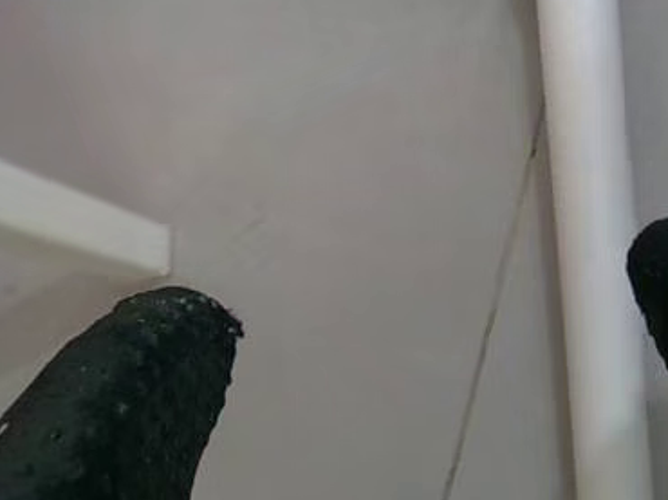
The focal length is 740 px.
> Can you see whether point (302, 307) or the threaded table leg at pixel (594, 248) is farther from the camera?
point (302, 307)
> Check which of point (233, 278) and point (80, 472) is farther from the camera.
point (233, 278)
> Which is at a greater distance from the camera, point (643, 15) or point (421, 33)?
point (421, 33)
